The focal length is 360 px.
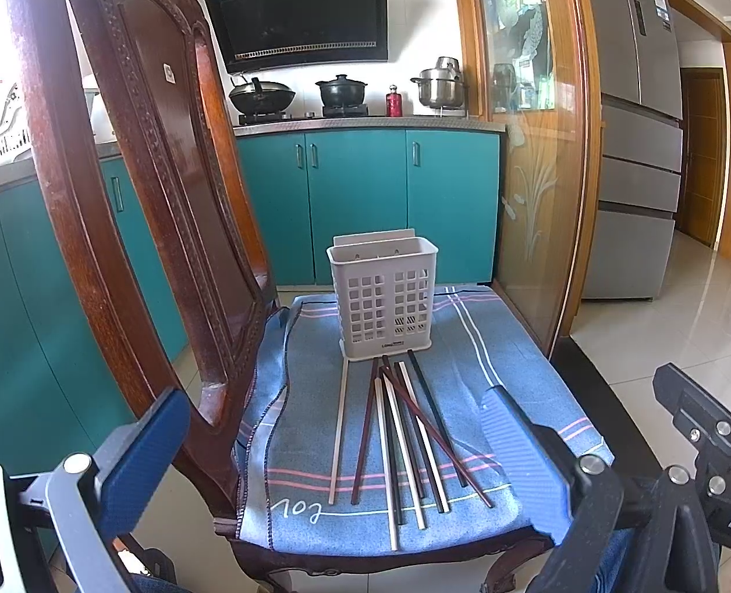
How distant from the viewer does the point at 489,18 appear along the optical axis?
1.262 m

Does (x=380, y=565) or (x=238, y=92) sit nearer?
(x=380, y=565)

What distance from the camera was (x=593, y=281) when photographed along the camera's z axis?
143.3 centimetres

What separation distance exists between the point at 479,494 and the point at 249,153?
4.742ft

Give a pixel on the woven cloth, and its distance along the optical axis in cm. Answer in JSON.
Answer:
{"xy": [518, 381], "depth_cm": 46.6}

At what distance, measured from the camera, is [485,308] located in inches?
24.99

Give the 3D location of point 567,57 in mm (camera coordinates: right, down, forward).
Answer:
(618, -692, 754)

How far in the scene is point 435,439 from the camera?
1.279 feet

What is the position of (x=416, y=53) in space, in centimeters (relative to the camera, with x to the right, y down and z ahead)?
(30.6, -130.6, 160.4)

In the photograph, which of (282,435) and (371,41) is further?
(371,41)

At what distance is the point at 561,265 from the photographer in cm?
100.1

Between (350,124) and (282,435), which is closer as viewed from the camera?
(282,435)

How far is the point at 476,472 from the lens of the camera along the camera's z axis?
347mm

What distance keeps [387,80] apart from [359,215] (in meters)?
0.845

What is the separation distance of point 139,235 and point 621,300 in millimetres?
2153

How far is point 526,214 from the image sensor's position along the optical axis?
125.9 centimetres

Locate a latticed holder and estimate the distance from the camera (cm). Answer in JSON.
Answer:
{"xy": [384, 298], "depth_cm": 45.3}

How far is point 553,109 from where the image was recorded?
929 millimetres

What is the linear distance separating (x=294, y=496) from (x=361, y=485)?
2.83 inches
